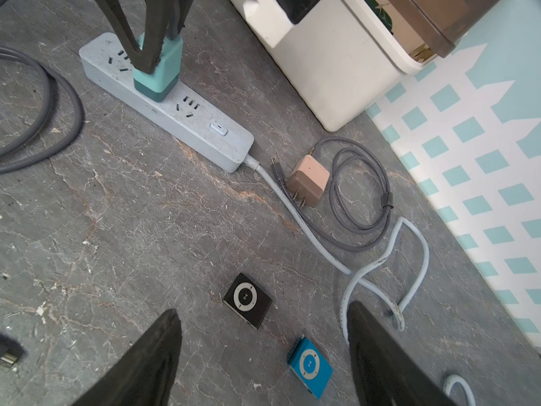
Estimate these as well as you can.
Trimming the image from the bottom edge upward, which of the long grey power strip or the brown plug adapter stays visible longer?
the long grey power strip
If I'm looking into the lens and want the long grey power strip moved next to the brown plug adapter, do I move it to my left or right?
left
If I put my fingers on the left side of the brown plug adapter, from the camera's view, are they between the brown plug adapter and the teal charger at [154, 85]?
yes
